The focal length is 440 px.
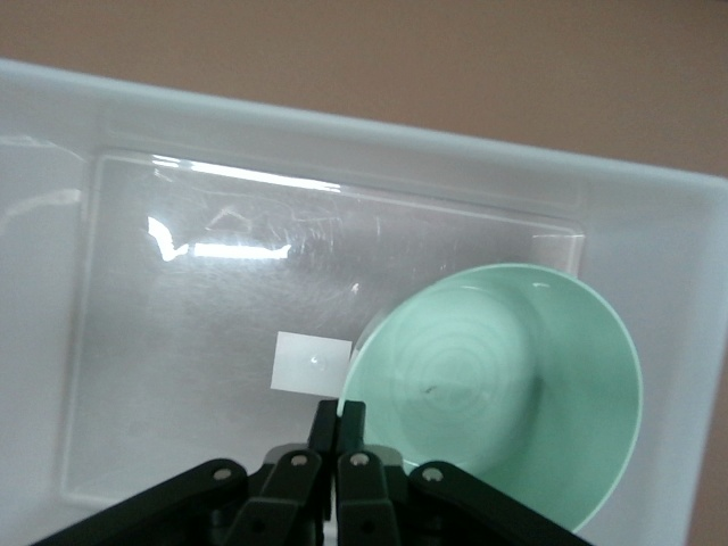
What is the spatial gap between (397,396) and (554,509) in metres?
0.080

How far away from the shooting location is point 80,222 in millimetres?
253

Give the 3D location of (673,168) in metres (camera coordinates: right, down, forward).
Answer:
(0.187, -0.067, 0.267)

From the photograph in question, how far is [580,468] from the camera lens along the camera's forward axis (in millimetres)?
180

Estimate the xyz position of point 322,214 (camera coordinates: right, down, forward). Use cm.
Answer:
(-2.7, -3.7, 26.1)

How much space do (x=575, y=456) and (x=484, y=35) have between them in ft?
0.760

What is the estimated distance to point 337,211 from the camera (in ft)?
0.855

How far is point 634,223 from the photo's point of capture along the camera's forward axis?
22.4 cm

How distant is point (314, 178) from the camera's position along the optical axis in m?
0.257

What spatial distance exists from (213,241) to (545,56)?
22.6 centimetres

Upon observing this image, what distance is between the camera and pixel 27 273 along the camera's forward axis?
223 millimetres

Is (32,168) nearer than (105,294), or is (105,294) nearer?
(32,168)

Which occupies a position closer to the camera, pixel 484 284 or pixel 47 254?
pixel 484 284

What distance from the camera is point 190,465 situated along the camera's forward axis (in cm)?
26.9

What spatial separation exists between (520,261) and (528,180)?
0.257 ft

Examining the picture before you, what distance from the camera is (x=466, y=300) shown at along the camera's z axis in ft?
0.687

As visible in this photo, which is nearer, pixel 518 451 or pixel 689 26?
pixel 518 451

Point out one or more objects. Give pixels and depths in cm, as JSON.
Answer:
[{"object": "bowl", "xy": [499, 386], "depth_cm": 21.7}]
